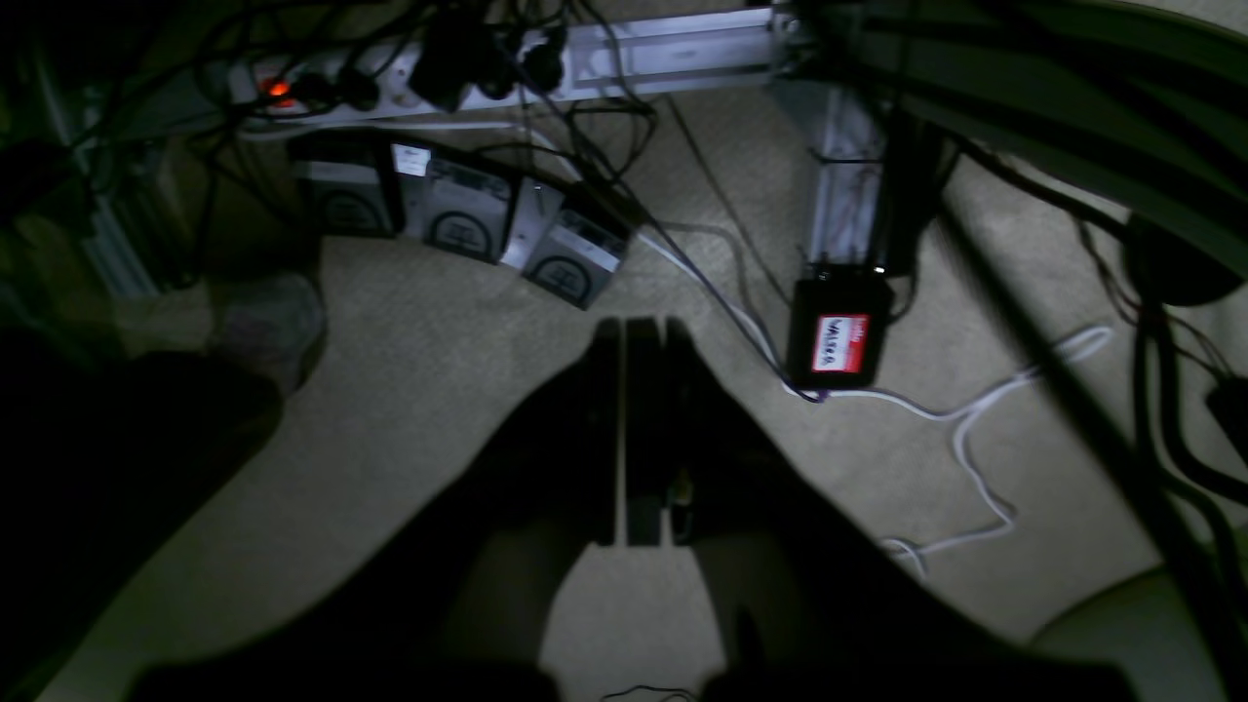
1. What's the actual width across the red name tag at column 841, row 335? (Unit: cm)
5.8 centimeters
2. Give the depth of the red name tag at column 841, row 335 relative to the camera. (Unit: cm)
59.1 centimeters
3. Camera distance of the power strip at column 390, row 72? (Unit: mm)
444 millimeters
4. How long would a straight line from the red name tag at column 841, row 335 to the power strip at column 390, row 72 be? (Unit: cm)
50.9 centimeters
